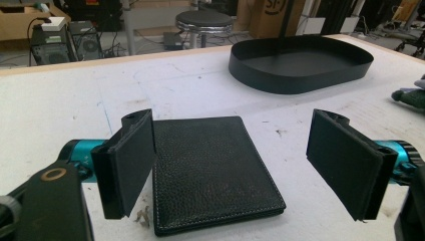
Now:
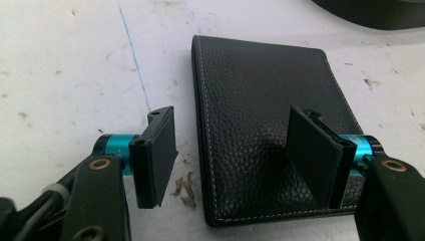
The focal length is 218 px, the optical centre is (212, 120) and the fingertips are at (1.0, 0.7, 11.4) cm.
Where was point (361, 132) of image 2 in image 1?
[265, 167]
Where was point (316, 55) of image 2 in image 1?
[234, 121]
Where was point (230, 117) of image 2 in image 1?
[171, 168]
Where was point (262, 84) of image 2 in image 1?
[193, 144]
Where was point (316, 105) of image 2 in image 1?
[233, 154]
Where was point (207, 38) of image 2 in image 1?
[158, 121]
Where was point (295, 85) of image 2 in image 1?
[219, 142]
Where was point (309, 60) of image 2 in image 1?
[228, 125]
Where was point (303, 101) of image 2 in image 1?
[223, 152]
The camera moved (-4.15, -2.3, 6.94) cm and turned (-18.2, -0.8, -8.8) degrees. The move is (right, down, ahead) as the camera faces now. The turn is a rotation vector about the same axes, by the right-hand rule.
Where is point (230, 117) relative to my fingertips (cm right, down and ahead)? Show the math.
Match in image 1: (171, 168)
Lens distortion: small
With the camera's turn undone = (171, 168) rotated by (18.2, 0.8, 8.8) degrees = (173, 92)
Parallax in x = 173 - 230 = -57 px
Pixels from centre = 173 - 212 = -39 px
Depth = (focal length * move right - pixels from centre * move ahead) / parallax = (218 * (-4.15) - (-39) * 6.94) / (-57) = (-904.7 - (-270.66)) / (-57) = -634.04 / (-57) = 11.1 cm
Right of the camera = (x - centre x) * depth / focal length = (230 - 212) * 11.1 / 218 = 0.9 cm
Down from the camera = (y - centre y) * depth / focal length = (117 - 120) * 11.1 / 218 = -0.2 cm
From the fingertips = (right, down, depth) - fingertips = (0.9, -0.2, 11.1) - (1.0, 0.7, 11.4) = (-0.1, -0.9, -0.3) cm
Between the fingers? yes
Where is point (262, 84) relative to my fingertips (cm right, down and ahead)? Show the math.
Match in image 1: (193, 144)
Lens distortion: small
With the camera's turn undone = (193, 144) rotated by (18.2, 0.8, 8.8) degrees = (198, 71)
Parallax in x = 198 - 262 = -64 px
Pixels from centre = 198 - 212 = -14 px
Depth = (focal length * move right - pixels from centre * move ahead) / parallax = (218 * (-4.15) - (-14) * 6.94) / (-64) = (-904.7 - (-97.16)) / (-64) = -807.54 / (-64) = 12.6 cm
Right of the camera = (x - centre x) * depth / focal length = (262 - 212) * 12.6 / 218 = 2.9 cm
Down from the camera = (y - centre y) * depth / focal length = (84 - 120) * 12.6 / 218 = -2.1 cm
From the fingertips = (right, down, depth) - fingertips = (2.9, -2.1, 12.6) - (1.0, 0.7, 11.4) = (1.9, -2.8, 1.2) cm
Between the fingers? no
